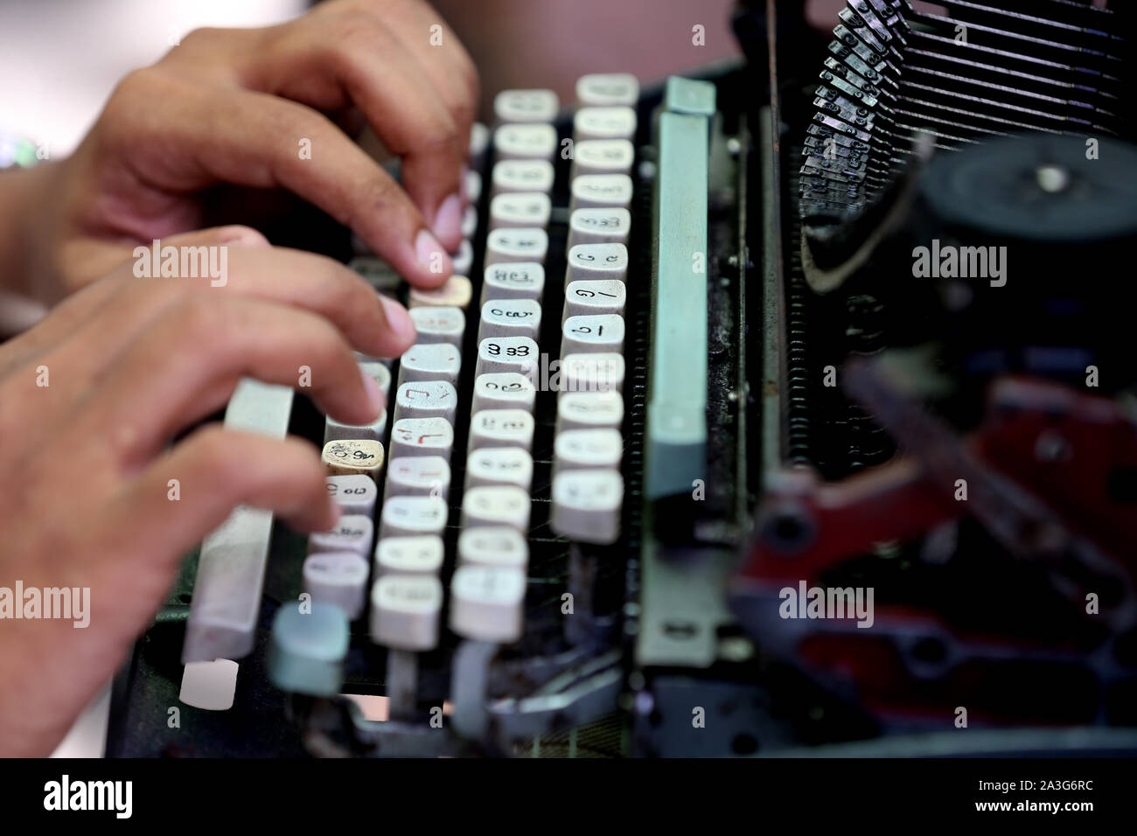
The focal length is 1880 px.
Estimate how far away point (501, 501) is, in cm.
51.4
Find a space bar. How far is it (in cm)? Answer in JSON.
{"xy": [237, 545], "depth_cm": 53.5}
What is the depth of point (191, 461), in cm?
47.3
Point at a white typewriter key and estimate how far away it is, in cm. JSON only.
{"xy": [406, 611], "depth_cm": 49.0}
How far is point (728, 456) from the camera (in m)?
0.535
